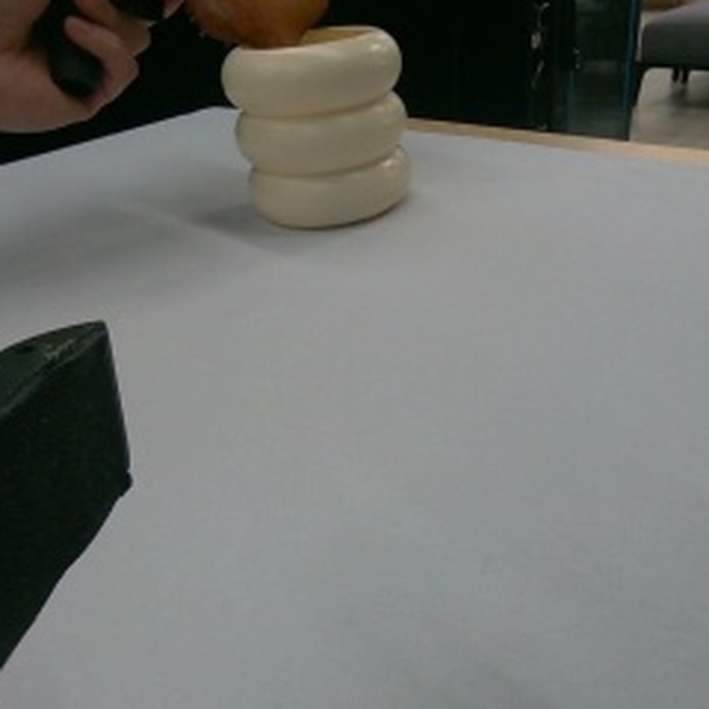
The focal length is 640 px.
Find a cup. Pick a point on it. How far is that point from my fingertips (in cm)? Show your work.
Where the fingertips would meet: at (445, 391), depth: about 11.2 cm
Cup: at (320, 125), depth: about 34.9 cm
Forward = object depth - fingertip depth = 34.9 - 11.2 = 23.7 cm
Right of the fingertips: about -4.9 cm
Down from the fingertips: about -13.1 cm
Total distance = sqrt(forward^2 + right^2 + down^2) = sqrt(23.7^2 + (-4.9)^2 + (-13.1)^2) = 27.5 cm
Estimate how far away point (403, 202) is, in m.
0.410
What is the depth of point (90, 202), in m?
0.477
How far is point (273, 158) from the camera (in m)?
0.361
